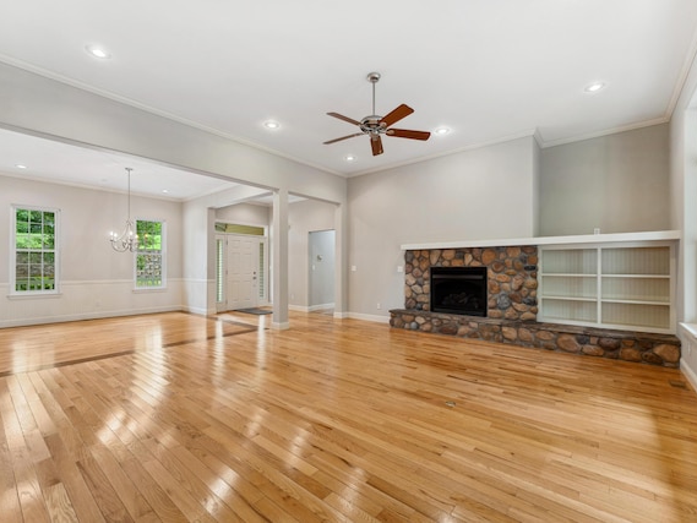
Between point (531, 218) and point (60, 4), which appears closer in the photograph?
point (60, 4)

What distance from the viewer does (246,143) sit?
5512 millimetres

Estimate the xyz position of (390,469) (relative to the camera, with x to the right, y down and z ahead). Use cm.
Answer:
(24, 119, 192)

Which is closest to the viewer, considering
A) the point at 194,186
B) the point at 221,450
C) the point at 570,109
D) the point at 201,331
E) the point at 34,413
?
the point at 221,450

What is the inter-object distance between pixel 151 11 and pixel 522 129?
4.83 meters

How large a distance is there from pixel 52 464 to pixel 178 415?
0.77 metres

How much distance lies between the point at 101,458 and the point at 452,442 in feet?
7.19

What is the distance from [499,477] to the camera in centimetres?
185

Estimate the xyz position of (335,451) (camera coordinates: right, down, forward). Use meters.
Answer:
(-0.09, 1.20, 2.11)

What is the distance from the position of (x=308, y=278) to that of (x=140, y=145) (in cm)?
515

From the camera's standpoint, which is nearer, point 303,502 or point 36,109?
point 303,502

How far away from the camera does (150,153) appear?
433 cm

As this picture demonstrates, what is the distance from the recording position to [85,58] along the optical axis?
10.9 feet

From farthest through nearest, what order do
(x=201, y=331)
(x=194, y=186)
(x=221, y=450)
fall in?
(x=194, y=186) > (x=201, y=331) > (x=221, y=450)

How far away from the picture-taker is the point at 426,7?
8.95 feet

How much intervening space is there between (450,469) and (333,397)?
1.28m

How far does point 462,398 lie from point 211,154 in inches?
182

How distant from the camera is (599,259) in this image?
15.8 feet

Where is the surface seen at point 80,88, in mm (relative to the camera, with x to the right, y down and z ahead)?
(-3026, -1947, 3767)

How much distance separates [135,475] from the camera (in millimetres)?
1851

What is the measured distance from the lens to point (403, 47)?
319 centimetres

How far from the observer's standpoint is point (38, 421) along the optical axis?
2514 millimetres

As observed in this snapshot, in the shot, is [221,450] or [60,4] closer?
[221,450]
